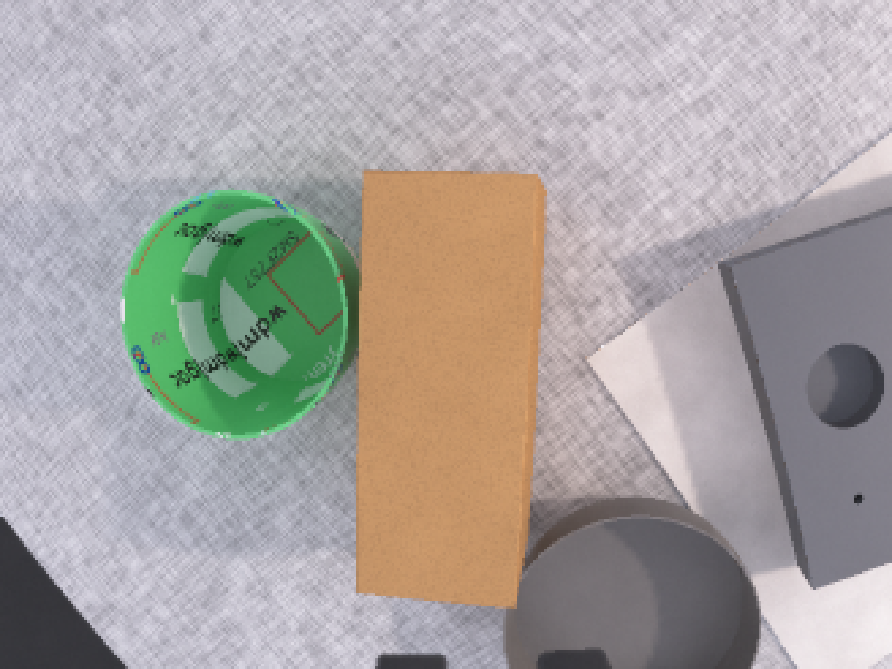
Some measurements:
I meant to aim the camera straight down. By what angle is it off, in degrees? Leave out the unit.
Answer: 11
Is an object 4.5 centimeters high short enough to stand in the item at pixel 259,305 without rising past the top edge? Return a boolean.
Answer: true
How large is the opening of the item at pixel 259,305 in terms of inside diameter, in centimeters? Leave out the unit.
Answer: 11.9
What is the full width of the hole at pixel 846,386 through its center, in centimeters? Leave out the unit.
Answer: 4.6
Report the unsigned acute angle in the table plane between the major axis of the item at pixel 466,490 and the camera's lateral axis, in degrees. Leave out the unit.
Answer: 88
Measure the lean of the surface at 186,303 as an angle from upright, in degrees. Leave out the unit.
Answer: 9
